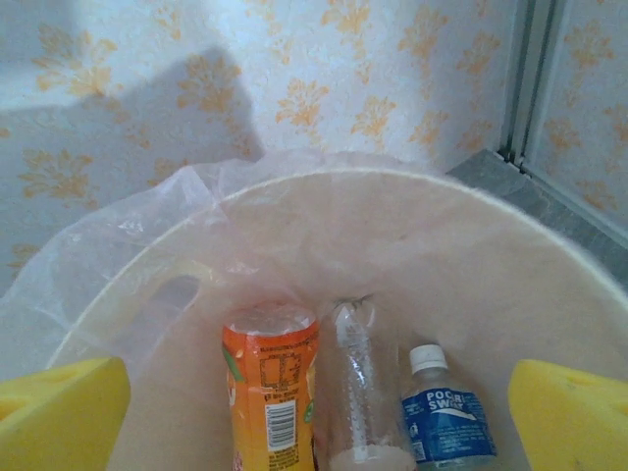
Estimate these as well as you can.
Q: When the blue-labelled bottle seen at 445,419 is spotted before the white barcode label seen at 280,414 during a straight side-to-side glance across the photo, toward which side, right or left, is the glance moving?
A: left
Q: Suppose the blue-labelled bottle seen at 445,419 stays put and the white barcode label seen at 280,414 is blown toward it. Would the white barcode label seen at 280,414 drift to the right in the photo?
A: yes
